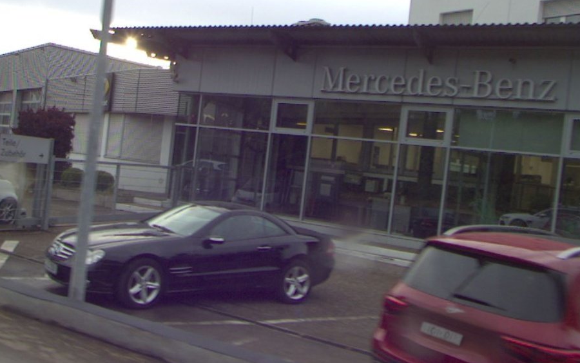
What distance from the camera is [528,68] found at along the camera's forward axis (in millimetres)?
15237

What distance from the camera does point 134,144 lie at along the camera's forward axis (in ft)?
83.7

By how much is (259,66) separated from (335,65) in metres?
2.25

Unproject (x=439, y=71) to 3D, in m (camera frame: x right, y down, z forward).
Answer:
(3.56, -2.55, 16.00)

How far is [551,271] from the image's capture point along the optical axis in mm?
4713

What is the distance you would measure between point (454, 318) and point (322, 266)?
5016mm

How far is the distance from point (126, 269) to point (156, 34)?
10.9 metres

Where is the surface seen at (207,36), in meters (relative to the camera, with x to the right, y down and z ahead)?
(-2.36, -3.94, 17.75)

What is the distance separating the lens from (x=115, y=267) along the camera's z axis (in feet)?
25.3

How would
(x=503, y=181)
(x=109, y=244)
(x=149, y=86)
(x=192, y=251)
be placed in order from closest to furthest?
(x=109, y=244), (x=192, y=251), (x=503, y=181), (x=149, y=86)

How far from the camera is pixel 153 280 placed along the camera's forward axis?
805 cm

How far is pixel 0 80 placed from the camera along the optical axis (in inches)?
1517

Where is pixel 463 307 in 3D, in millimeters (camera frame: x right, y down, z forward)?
(1253, 886, 4898)

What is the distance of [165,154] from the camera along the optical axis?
980 inches

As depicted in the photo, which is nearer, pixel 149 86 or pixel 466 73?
pixel 466 73

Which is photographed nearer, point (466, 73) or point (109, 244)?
point (109, 244)

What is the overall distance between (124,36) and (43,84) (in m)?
16.4

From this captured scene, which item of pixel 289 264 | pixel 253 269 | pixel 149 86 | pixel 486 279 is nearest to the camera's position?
pixel 486 279

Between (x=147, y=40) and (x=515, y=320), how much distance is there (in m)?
16.5

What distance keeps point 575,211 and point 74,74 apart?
2649 centimetres

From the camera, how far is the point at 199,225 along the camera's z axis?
10224mm

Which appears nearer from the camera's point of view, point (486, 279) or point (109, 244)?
point (486, 279)

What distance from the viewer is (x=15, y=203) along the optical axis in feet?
43.3
